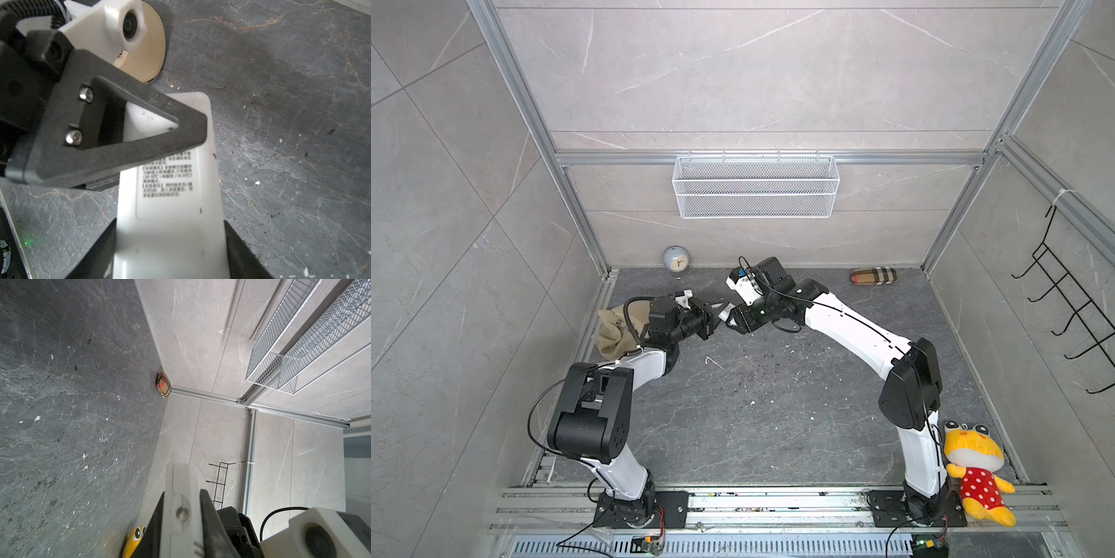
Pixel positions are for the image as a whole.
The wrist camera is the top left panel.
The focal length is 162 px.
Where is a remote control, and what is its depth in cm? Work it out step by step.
Location: (168, 210)
Endpoints: (119, 185), (219, 185)
Apparent size = 219 - 119 = 100 px
True size: about 5.1 cm
Distance from the camera = focal length * true size / apparent size = 162 * 5.1 / 100 = 8.3 cm
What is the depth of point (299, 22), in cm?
27.7
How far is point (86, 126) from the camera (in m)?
0.080
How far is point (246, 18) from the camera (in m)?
0.306
